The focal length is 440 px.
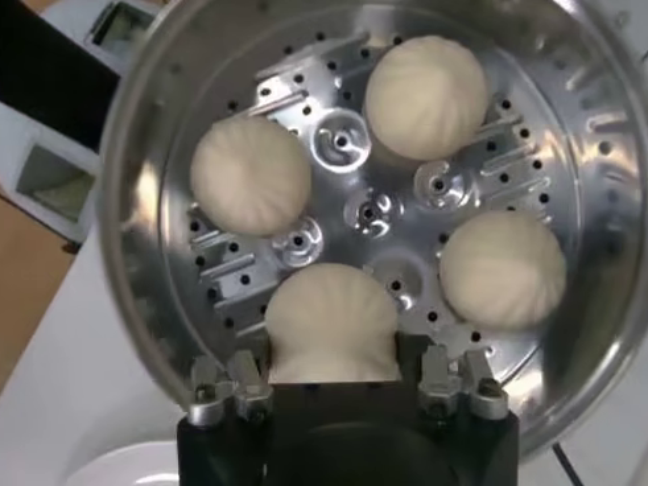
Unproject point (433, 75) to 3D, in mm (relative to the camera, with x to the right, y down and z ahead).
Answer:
(60, -91, 239)

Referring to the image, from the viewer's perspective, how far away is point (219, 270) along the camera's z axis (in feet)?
0.967

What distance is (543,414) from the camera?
220 mm

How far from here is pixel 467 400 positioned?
0.153 metres

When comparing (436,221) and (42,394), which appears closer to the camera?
(436,221)

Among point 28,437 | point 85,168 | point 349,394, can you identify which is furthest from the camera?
point 85,168

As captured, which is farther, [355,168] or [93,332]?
[93,332]

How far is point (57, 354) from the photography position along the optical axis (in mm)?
441

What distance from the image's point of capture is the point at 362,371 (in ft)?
0.730

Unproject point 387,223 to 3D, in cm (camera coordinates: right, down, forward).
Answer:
(4.1, -1.2, 28.3)

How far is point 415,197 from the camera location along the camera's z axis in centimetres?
28.2

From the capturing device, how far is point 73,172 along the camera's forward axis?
3.559 feet

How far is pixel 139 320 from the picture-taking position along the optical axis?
8.66 inches

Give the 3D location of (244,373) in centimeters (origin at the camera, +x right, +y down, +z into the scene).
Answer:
(-3.0, 4.9, 16.5)

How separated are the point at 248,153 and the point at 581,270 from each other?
0.692 feet

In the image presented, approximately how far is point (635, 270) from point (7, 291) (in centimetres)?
150.5

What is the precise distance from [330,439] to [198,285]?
189 mm

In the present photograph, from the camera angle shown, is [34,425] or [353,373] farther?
[34,425]

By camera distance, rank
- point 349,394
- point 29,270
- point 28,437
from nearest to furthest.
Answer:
point 349,394
point 28,437
point 29,270

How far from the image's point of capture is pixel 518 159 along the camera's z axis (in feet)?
0.918

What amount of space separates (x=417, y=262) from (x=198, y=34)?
191mm

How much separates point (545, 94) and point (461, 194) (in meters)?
0.086

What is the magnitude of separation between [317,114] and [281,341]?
0.157 metres
